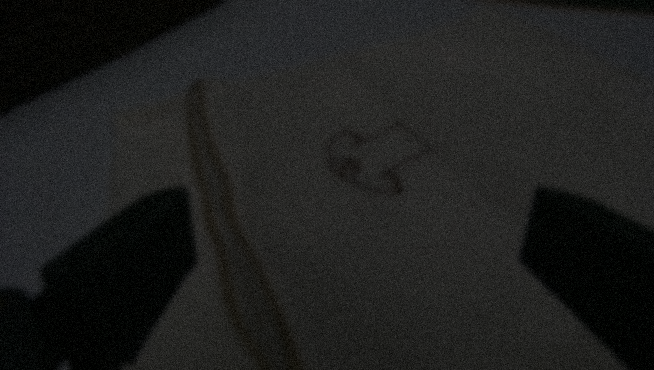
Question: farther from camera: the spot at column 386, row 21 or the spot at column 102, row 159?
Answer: The spot at column 386, row 21.

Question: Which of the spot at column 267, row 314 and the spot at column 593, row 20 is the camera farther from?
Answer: The spot at column 593, row 20.

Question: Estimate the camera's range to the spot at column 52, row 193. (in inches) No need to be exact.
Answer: 9 inches.

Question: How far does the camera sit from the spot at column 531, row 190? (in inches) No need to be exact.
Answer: 7 inches.

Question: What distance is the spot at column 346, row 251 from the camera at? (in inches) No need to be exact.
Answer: 7 inches.

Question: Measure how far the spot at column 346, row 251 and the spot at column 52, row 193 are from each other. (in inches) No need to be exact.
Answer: 8 inches.

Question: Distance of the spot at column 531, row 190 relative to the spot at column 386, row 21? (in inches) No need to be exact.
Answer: 10 inches.

